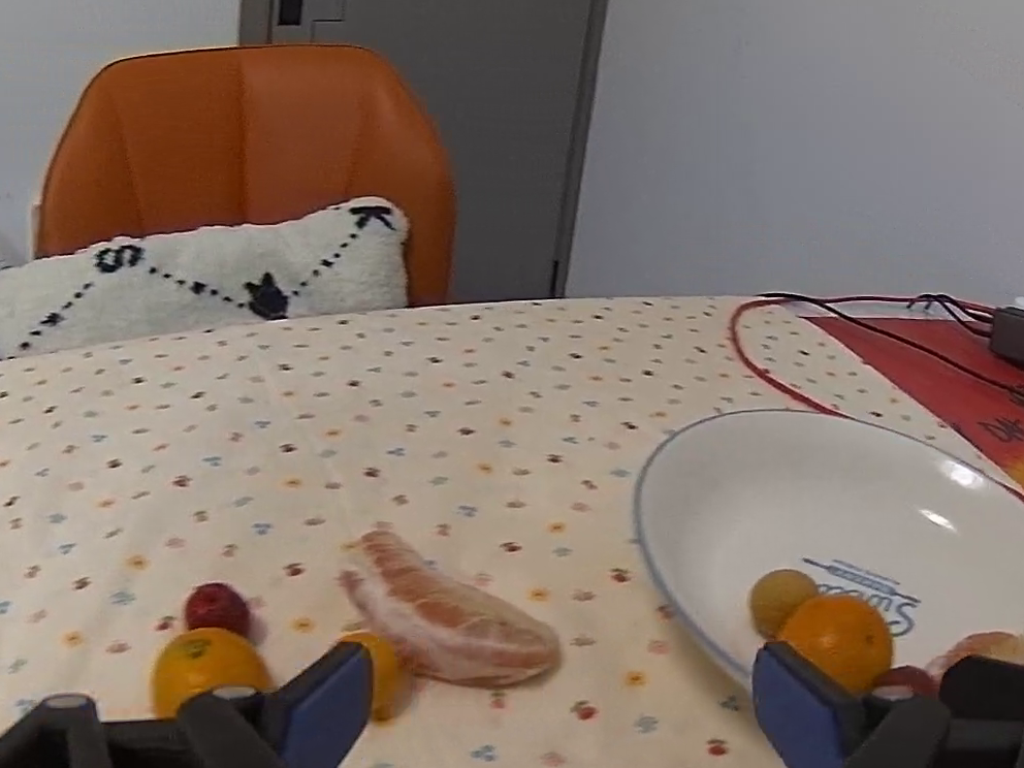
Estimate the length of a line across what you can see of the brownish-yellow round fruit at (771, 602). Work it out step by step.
True span ≈ 2.6 cm
Endpoints: (752, 622), (802, 572)
Span in the image = √((802 - 752)² + (622 - 572)²) = 71 px
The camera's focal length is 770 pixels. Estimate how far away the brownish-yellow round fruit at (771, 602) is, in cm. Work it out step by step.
Distance from the camera = focal length · true span / span in the image = 770 · 2.6 / 71 = 28.2 cm
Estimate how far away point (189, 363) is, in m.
0.415
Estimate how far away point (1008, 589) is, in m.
0.310
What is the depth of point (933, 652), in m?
0.287
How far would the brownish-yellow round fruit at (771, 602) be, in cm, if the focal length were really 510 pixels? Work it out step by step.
Distance from the camera = focal length · true span / span in the image = 510 · 2.6 / 71 = 18.7 cm
